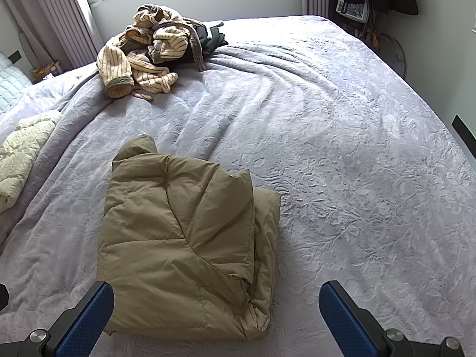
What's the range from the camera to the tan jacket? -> 34.7 centimeters.
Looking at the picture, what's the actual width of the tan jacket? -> 28.4 centimeters.
